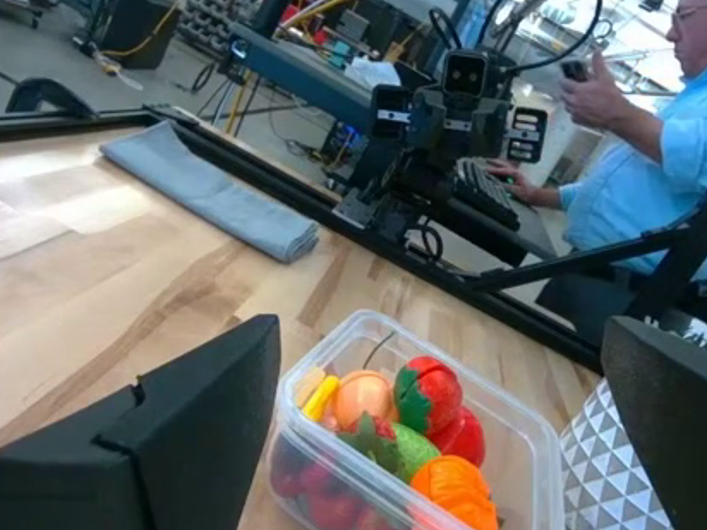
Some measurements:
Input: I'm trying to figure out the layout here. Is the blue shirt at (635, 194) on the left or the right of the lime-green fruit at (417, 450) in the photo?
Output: right
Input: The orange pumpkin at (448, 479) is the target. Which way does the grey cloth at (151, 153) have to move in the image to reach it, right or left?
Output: right
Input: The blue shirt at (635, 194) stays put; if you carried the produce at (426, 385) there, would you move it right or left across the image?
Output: right
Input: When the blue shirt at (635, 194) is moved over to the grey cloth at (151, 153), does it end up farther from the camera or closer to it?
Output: closer
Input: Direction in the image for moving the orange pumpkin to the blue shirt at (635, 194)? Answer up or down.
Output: up
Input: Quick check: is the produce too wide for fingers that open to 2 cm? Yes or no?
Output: yes
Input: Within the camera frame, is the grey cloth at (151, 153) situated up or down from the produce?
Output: up
